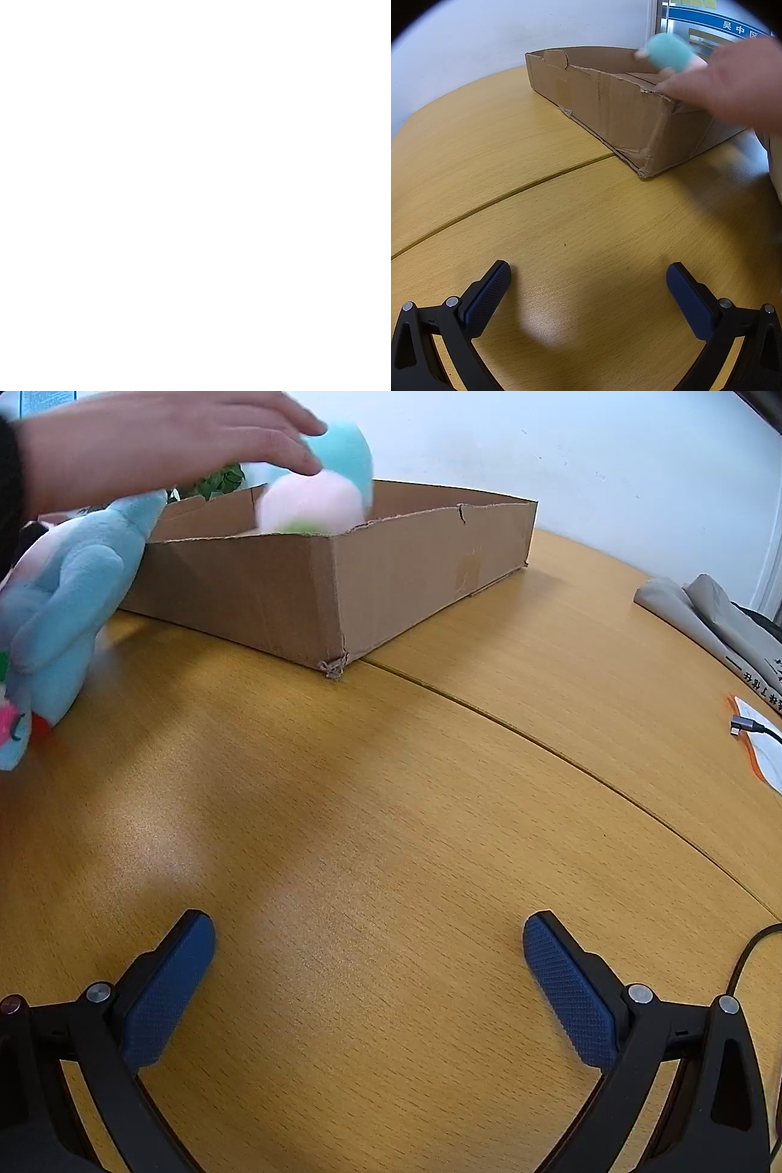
Question: How far into the scene is the shallow cardboard box at (314, 577), counting from the camera?
Answer: 16.2 cm

Question: What's the spatial distance between the shallow cardboard box at (314, 577) and point (590, 612)?
Answer: 31.2 cm

Question: Is point (140, 670) less than 10 cm from the camera?
Answer: no

